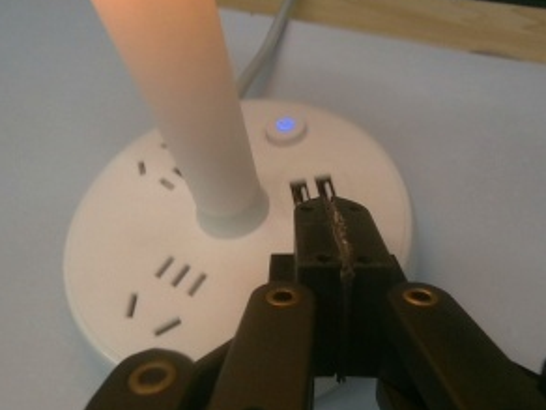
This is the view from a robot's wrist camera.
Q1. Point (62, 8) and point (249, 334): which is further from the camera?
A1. Point (62, 8), it's more distant.

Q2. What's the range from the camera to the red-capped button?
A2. I don't see any red-capped button in this image.

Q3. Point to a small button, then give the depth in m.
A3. (285, 128), 0.151 m

